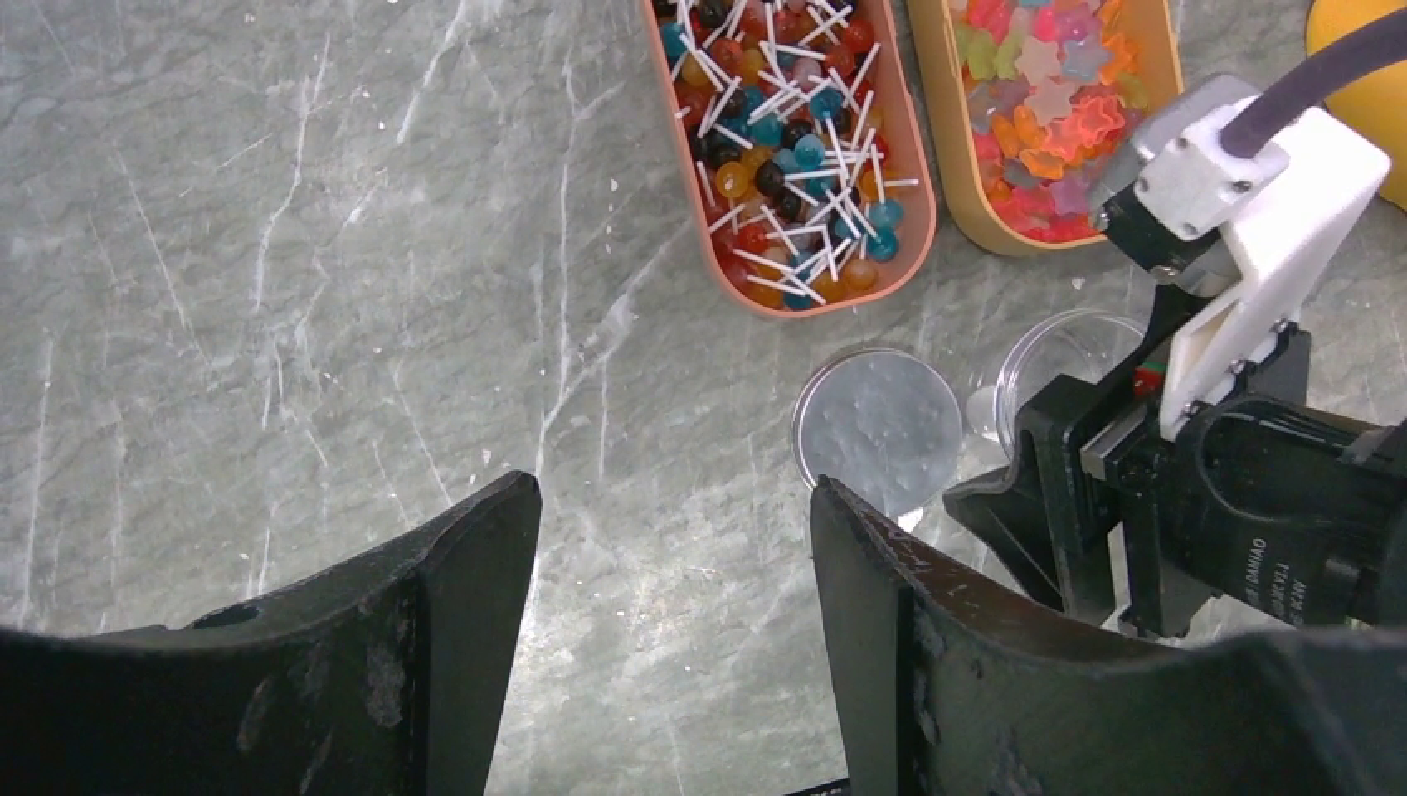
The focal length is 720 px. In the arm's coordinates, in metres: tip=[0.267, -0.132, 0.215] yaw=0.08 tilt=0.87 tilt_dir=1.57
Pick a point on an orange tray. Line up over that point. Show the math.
Orange tray: pixel (916, 231)
Going straight down, the gripper lands at: (651, 427)
Gap right in the picture ≈ 0.117 m
Gap up in the picture ≈ 0.092 m
Picture right, in the arm's axes = (cos(yaw), sin(yaw)) = (cos(0.08), sin(0.08)) = (0.997, 0.080)
Picture up, in the arm's axes = (-sin(yaw), cos(yaw)) = (-0.080, 0.997)
Move = gap right × picture right + gap up × picture up = 0.117 × (0.997, 0.080) + 0.092 × (-0.080, 0.997) = (0.109, 0.101) m
Target = tip + move = (0.267, -0.132) + (0.109, 0.101) = (0.376, -0.031) m
Length of the move = √(0.109² + 0.101²) = 0.149 m
Lined up before the move (within 0.02 m)? 0.149 ≥ 0.02, so no
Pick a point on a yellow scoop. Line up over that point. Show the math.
Yellow scoop: pixel (1369, 103)
Going straight down, the gripper lands at: (651, 427)
Gap right in the picture ≈ 0.349 m
Gap up in the picture ≈ 0.165 m
Picture right, in the arm's axes = (cos(yaw), sin(yaw)) = (cos(0.08), sin(0.08)) = (0.997, 0.080)
Picture up, in the arm's axes = (-sin(yaw), cos(yaw)) = (-0.080, 0.997)
Move = gap right × picture right + gap up × picture up = 0.349 × (0.997, 0.080) + 0.165 × (-0.080, 0.997) = (0.335, 0.192) m
Target = tip + move = (0.267, -0.132) + (0.335, 0.192) = (0.602, 0.060) m
Length of the move = √(0.335² + 0.192²) = 0.386 m
Lined up before the move (within 0.02 m)? 0.386 ≥ 0.02, so no
